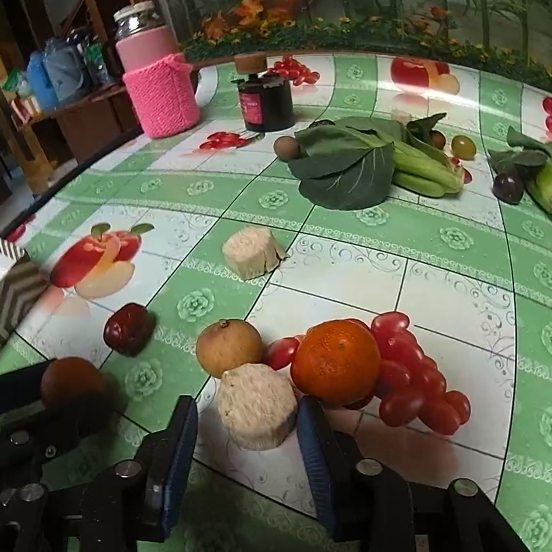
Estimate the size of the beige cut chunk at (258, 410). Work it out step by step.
Actual size ~ 3.3 cm
Endpoints: (243, 365), (272, 448)
Size in pixels = sqrt((272 - 243)**2 + (448 - 365)**2) = 88 px
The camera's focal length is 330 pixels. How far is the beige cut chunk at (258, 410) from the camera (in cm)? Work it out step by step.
Depth = focal length * actual size / size in pixels = 330 * 3.3 / 88 = 12.4 cm
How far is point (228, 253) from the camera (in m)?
0.175
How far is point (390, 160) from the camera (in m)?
0.182
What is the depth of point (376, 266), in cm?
16.8
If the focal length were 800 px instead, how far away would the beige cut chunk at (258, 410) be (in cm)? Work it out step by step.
Depth = focal length * actual size / size in pixels = 800 * 3.3 / 88 = 30.0 cm
